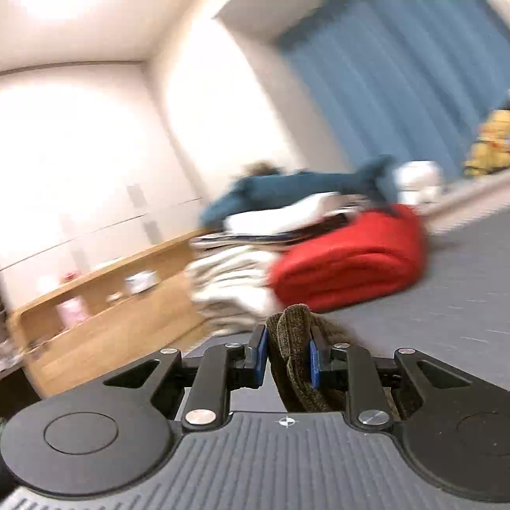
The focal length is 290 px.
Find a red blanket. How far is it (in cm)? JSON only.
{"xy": [376, 255], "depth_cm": 91.2}
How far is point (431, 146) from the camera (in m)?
1.745
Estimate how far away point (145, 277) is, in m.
1.436
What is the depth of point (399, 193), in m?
1.455
